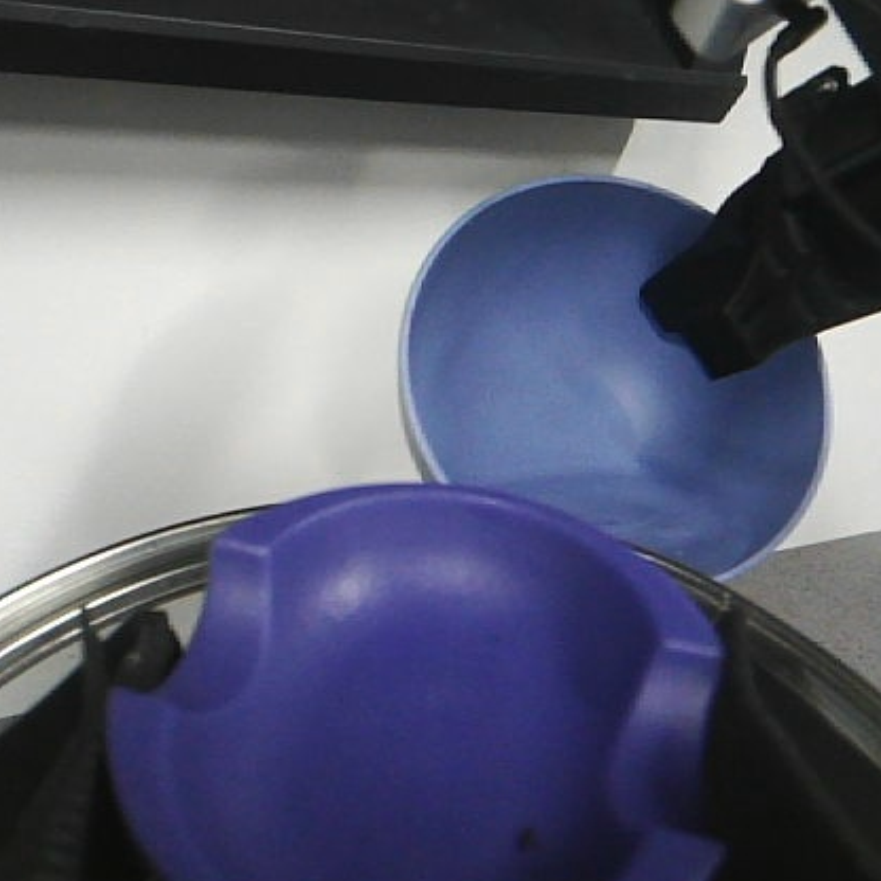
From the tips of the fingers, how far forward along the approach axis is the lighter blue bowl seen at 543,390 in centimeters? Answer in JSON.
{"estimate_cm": 24.4}
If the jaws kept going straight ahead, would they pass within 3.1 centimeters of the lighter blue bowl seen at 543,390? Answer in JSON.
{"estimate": false}
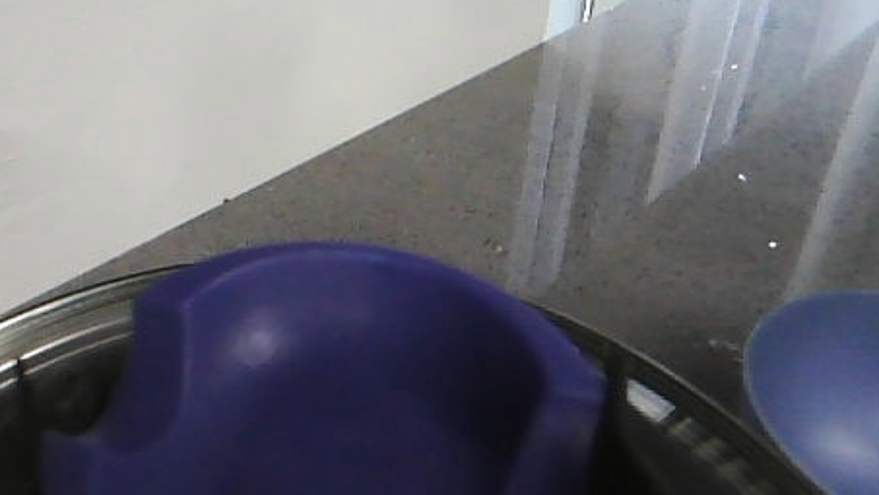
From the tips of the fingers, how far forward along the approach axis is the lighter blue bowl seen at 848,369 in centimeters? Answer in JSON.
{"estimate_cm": 24.5}
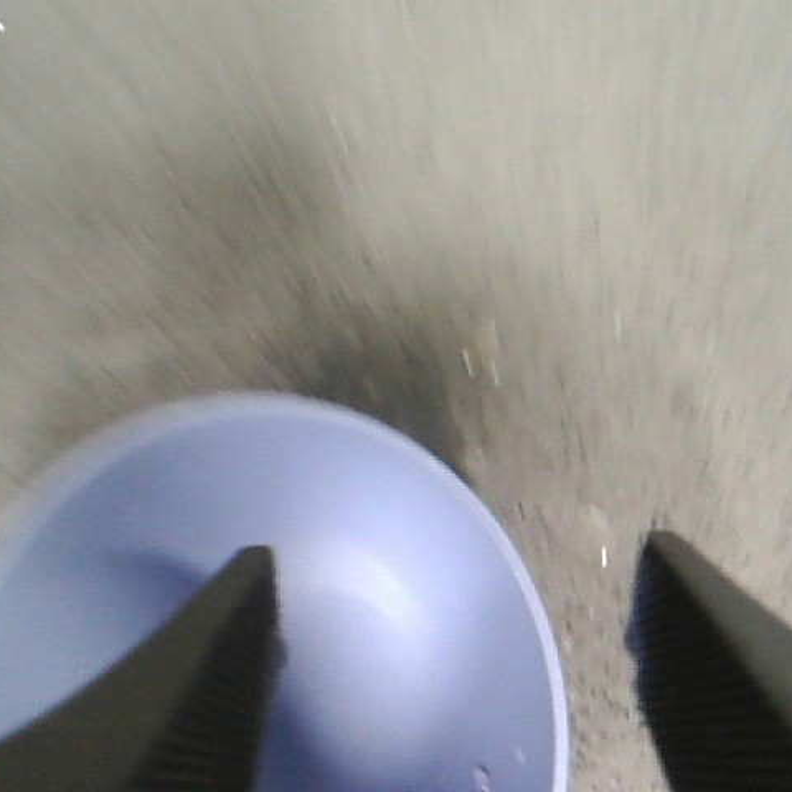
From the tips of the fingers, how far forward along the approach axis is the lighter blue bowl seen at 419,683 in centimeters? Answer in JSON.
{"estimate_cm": 9.5}
